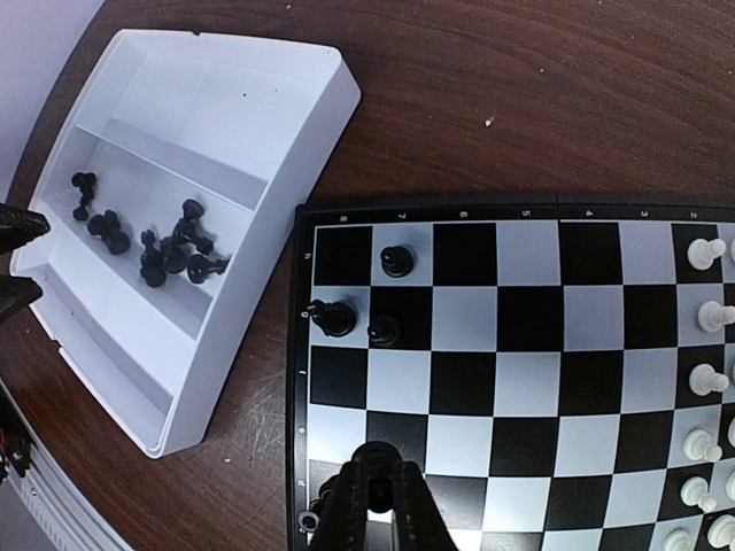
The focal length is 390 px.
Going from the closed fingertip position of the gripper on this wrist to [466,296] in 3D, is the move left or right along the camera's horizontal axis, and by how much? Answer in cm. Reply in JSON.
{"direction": "right", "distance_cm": 4.3}

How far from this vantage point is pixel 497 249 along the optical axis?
0.601 feet

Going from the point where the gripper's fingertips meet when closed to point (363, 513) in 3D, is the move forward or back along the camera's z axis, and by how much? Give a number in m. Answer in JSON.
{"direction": "back", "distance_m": 0.021}

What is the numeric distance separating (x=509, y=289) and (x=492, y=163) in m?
0.074

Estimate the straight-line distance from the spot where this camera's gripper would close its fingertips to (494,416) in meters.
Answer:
0.098

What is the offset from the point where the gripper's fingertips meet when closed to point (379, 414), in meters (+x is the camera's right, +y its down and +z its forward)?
(0.001, 0.017, 0.095)

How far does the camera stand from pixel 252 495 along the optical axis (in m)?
0.216

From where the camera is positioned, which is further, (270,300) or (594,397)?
(270,300)

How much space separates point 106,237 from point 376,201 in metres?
0.229

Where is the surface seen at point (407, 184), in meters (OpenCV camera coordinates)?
(0.019, -0.050, 0.218)

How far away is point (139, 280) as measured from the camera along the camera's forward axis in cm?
24.3

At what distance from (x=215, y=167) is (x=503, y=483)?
26.6 cm

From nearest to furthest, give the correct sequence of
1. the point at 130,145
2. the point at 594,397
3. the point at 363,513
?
the point at 363,513, the point at 594,397, the point at 130,145

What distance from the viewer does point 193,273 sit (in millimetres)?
225

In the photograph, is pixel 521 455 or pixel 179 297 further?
pixel 179 297

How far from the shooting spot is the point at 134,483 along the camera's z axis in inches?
9.64

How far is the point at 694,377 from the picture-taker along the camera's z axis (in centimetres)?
14.3

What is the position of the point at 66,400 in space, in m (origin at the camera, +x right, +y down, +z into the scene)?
(-0.297, 0.123, 0.282)

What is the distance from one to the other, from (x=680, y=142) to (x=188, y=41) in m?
0.355

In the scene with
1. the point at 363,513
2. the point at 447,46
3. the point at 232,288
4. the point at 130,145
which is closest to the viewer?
the point at 363,513

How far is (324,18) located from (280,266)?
19.4 cm

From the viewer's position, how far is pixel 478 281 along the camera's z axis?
184 millimetres

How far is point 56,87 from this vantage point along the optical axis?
37.9cm

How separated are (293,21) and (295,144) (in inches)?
5.96

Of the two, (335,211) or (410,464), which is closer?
(410,464)

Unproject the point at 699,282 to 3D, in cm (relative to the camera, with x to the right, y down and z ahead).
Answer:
(16.7, 0.5, 15.0)

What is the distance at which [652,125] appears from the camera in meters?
0.181
